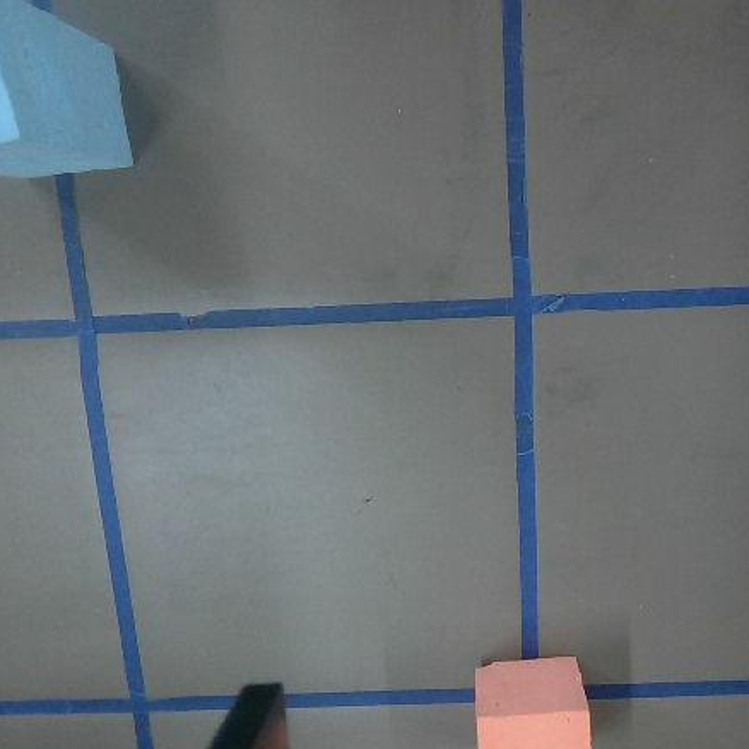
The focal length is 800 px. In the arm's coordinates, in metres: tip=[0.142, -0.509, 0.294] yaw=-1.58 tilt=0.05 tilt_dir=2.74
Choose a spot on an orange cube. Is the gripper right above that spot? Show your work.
Orange cube: at (530, 701)
Spot straight below the gripper: (495, 429)
Gap right in the picture ≈ 0.016 m
Gap up in the picture ≈ -0.147 m
Picture right, in the arm's axes = (cos(yaw), sin(yaw)) = (cos(-1.58), sin(-1.58)) = (-0.009, -1.000)
Picture up, in the arm's axes = (-sin(yaw), cos(yaw)) = (1.000, -0.009)
Move = gap right · picture right + gap up · picture up = 0.016 · (-0.009, -1.000) + (-0.147) · (1.000, -0.009) = (-0.147, -0.015) m
New position = tip + move = (0.142, -0.509) + (-0.147, -0.015) = (-0.005, -0.524) m
Length of the move = √((-0.147)² + (-0.015)²) = 0.148 m
Lined up (within 0.02 m)? 0.148 ≥ 0.02, so no
